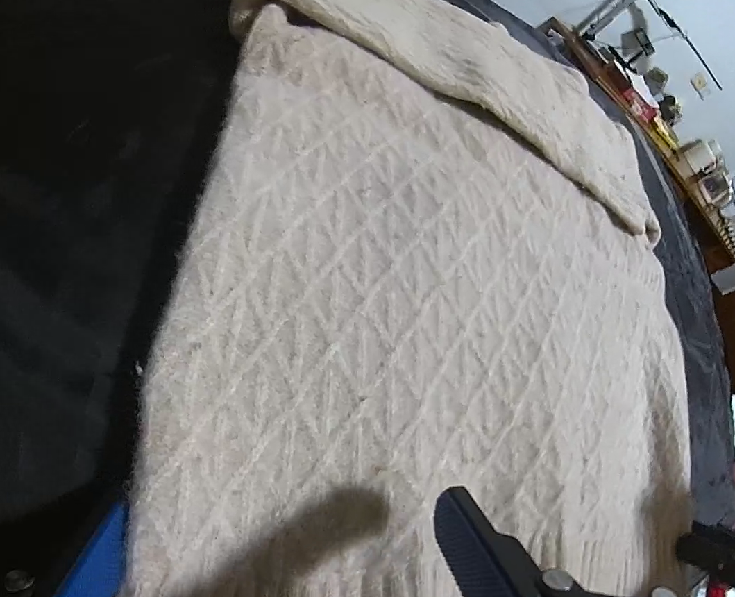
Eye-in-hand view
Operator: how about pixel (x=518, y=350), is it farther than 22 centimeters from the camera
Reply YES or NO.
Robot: NO
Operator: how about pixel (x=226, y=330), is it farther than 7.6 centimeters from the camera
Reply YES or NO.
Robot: YES
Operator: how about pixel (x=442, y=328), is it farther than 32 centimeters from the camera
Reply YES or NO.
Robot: NO
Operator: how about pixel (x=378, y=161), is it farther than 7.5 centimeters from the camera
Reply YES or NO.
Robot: YES
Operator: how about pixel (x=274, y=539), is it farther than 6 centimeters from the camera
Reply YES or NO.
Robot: YES
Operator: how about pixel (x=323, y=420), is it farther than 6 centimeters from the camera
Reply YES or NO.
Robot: YES
